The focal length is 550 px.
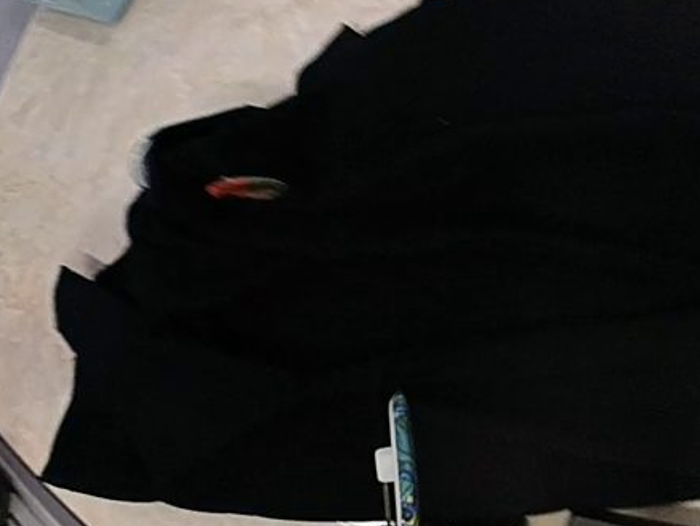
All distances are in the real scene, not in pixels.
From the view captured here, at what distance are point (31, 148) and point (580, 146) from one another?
499 mm

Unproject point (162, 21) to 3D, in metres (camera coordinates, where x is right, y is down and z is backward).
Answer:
(-0.165, -0.206, -0.423)

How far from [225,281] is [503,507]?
7.57 inches

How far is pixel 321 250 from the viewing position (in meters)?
0.287

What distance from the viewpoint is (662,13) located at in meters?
0.247

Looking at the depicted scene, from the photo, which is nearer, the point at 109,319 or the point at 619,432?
the point at 619,432

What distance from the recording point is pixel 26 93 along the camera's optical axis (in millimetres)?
512

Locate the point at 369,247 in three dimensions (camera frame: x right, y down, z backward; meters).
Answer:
(0.010, -0.008, -0.279)

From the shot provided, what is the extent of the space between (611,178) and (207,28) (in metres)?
0.319

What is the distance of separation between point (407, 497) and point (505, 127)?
0.729 ft

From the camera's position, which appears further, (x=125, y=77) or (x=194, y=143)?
(x=125, y=77)

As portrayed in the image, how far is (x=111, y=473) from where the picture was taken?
32.6 centimetres

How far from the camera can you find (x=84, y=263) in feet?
1.342

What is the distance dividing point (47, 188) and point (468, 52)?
1.276 ft

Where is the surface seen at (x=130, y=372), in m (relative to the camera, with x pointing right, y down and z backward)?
(-0.149, 0.073, -0.344)

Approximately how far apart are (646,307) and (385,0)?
246 millimetres

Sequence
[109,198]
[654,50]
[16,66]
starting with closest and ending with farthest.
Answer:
[654,50]
[109,198]
[16,66]

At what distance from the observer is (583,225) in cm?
24.8

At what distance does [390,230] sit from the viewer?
0.278m

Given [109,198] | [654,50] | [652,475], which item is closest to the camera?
[652,475]

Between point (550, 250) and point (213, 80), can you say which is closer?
point (550, 250)

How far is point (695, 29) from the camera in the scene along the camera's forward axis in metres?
0.238

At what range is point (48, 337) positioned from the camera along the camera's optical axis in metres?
0.417
